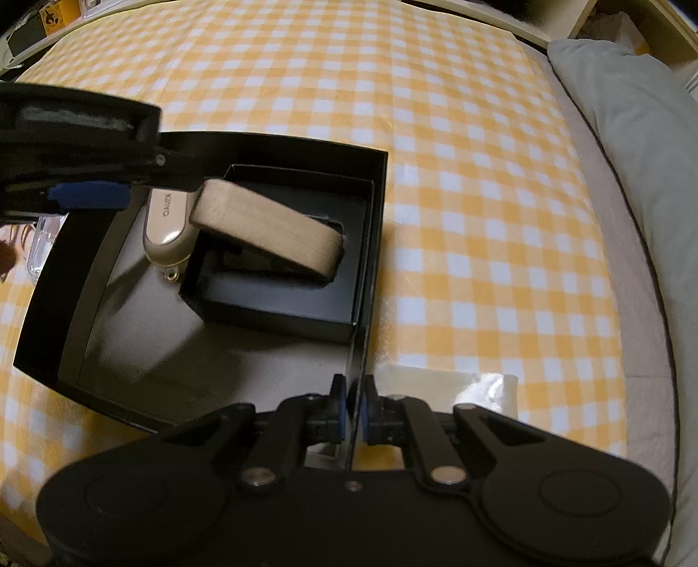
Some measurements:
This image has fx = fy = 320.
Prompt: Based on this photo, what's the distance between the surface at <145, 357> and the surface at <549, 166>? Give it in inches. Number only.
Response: 16.2

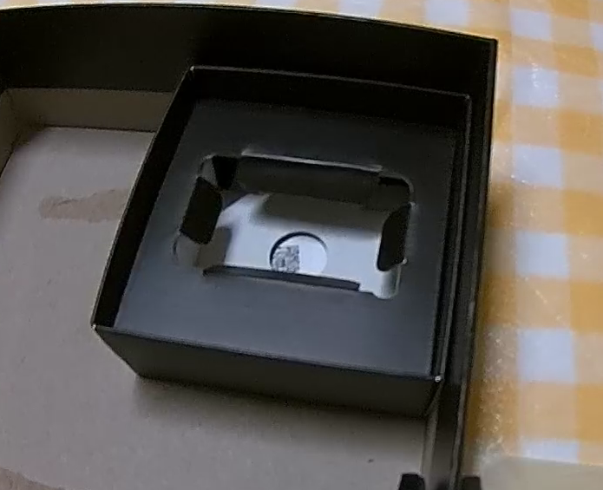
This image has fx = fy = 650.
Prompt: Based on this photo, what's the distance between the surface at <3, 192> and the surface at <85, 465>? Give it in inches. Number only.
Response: 4.6

